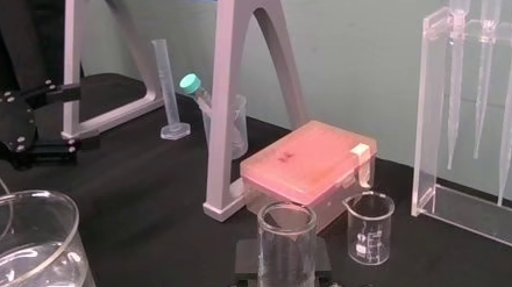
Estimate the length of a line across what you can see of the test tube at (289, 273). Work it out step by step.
Physical size: about 1.7 cm
Opposite edges: (259, 273), (314, 274)
Size in the image = sqrt((314 - 259)^2 + (274 - 273)^2) = 55 px
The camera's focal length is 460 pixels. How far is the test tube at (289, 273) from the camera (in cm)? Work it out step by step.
Depth = focal length * physical size / size in the image = 460 * 1.7 / 55 = 14.2 cm
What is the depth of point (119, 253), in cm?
42.2
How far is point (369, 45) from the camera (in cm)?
78.5
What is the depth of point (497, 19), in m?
0.35
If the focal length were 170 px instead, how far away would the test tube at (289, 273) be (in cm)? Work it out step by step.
Depth = focal length * physical size / size in the image = 170 * 1.7 / 55 = 5.3 cm
